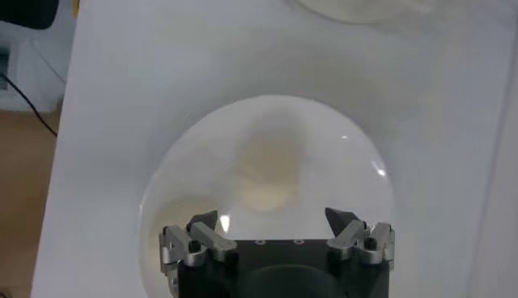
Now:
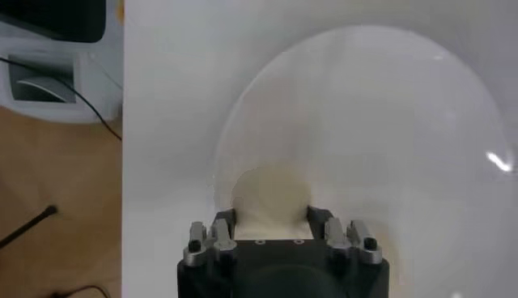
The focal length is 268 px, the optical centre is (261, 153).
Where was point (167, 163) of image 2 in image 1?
[98, 191]
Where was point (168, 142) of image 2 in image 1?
[101, 171]
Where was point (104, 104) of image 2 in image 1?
[40, 96]
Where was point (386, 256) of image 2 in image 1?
hidden
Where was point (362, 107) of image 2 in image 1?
[284, 160]
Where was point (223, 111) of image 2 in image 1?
[160, 148]
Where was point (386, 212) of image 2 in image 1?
hidden
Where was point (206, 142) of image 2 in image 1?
[139, 175]
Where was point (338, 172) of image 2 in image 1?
[257, 213]
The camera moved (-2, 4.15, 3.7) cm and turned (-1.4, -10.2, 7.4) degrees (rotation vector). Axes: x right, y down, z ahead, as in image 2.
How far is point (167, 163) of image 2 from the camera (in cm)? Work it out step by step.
Match in image 1: (98, 191)
Lens distortion: small
Without the rotation = (98, 191) rotated by (1.4, 10.2, -7.4) degrees = (163, 197)
Parallax in y = 197 - 163 = 34 px
Pixels from centre = 197 - 153 = 44 px
Depth = (focal length * move down - pixels from centre * move ahead) / parallax = (268 * 4.15 - 44 * 3.7) / 34 = (1112.2 - 162.8) / 34 = 949.4 / 34 = 27.9 cm
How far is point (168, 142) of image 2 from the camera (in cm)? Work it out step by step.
Match in image 1: (101, 171)
Lens distortion: small
Without the rotation = (101, 171) rotated by (1.4, 10.2, -7.4) degrees = (163, 179)
Parallax in y = 179 - 142 = 37 px
Pixels from centre = 179 - 153 = 26 px
Depth = (focal length * move down - pixels from centre * move ahead) / parallax = (268 * 4.15 - 26 * 3.7) / 37 = (1112.2 - 96.2) / 37 = 1016 / 37 = 27.5 cm
